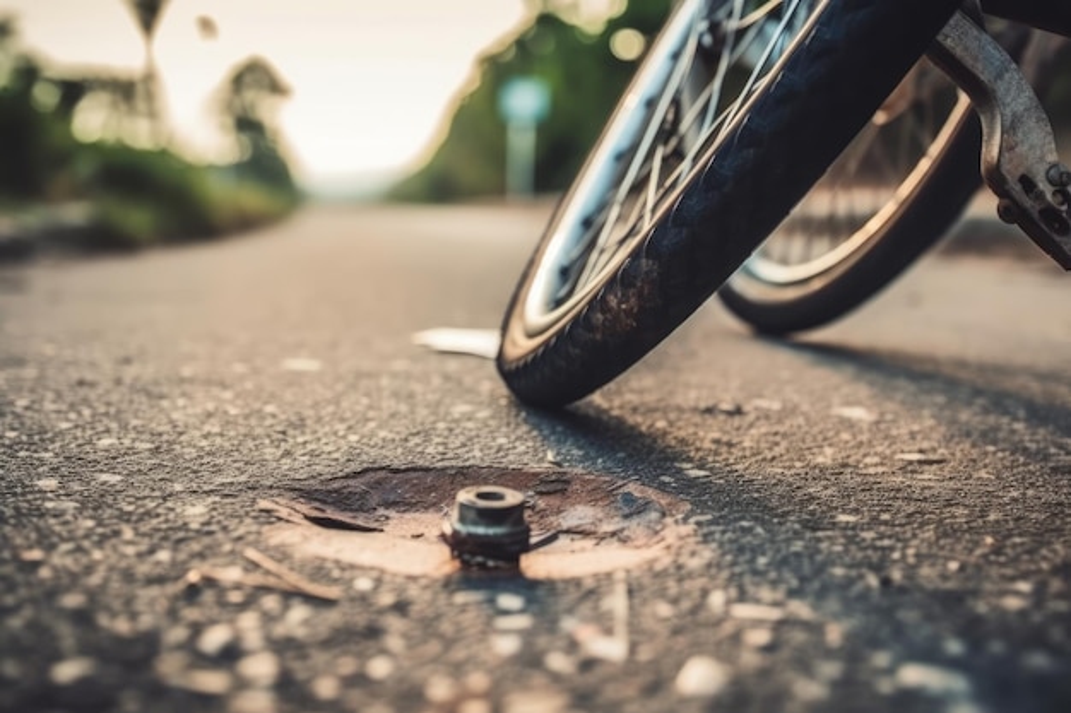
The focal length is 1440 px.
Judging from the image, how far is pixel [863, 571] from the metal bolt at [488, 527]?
97 mm
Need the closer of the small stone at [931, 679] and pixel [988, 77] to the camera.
the small stone at [931, 679]
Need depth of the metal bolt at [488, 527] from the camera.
368 mm
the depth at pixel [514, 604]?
351 mm
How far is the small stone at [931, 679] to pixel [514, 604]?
99 mm
